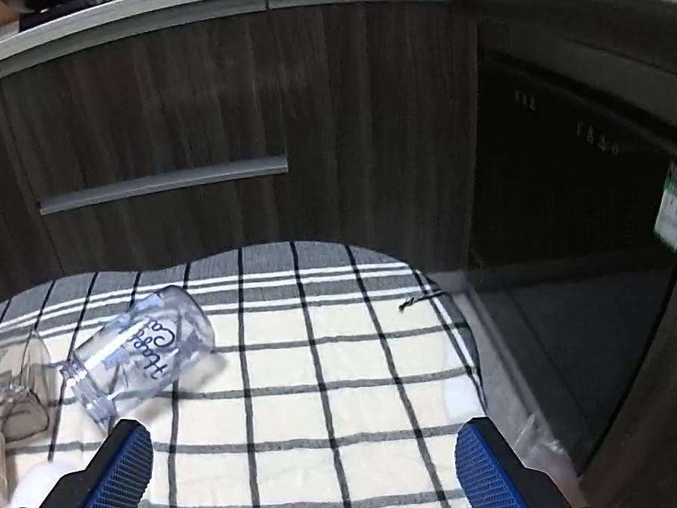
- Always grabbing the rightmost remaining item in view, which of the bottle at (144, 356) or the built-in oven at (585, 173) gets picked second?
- the bottle
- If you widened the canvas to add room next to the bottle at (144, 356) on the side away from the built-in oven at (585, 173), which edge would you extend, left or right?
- left
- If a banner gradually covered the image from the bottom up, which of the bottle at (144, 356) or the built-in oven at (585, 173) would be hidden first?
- the bottle
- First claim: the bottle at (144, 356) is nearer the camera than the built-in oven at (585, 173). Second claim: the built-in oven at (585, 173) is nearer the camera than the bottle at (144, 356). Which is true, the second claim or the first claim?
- the first claim
